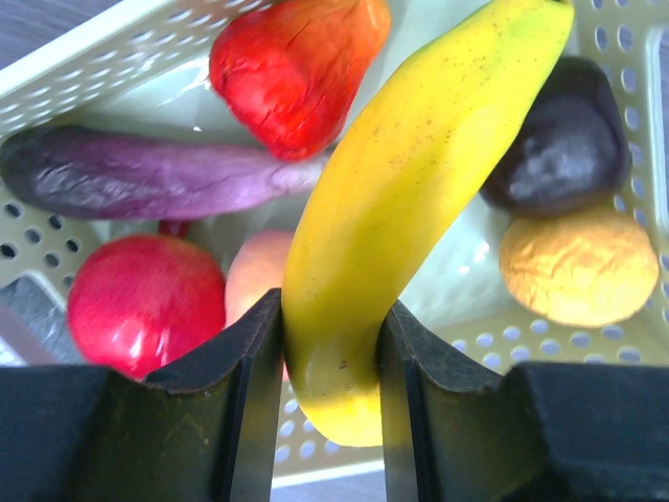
Operator: Where along the depth axis is pixel (377, 203), counting from the camera? Tell me briefly.
Robot: Approximately 9.5cm.
Operator: Is pixel (191, 42) nearer the camera than pixel (121, 119), or is it the reverse? Tell me briefly.
Robot: Pixel (191, 42) is closer to the camera.
Operator: Which is the more faraway one, pixel (224, 165) or pixel (229, 231)? Tell me briefly.
Robot: Pixel (229, 231) is further away.
